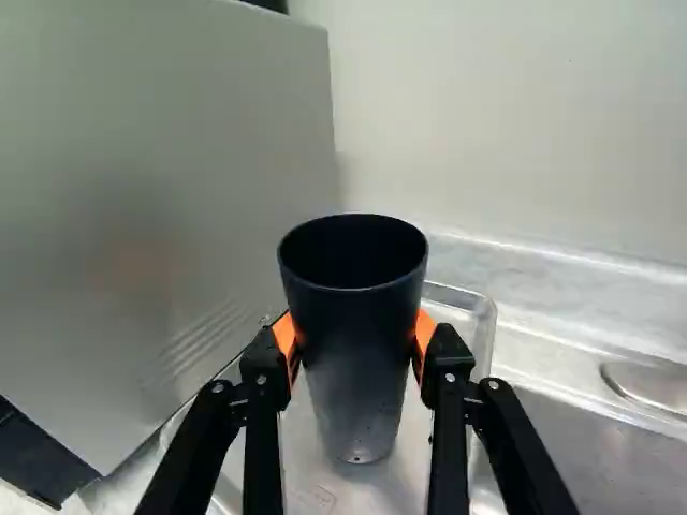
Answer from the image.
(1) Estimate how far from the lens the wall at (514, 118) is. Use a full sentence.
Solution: From where the picture was taken, the wall at (514, 118) is about 28.9 centimetres away.
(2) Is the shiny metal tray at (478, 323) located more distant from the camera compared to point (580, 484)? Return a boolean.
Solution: True
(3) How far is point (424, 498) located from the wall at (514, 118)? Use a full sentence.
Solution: The distance separating point (424, 498) and the wall at (514, 118) is roughly 37.8 centimetres.
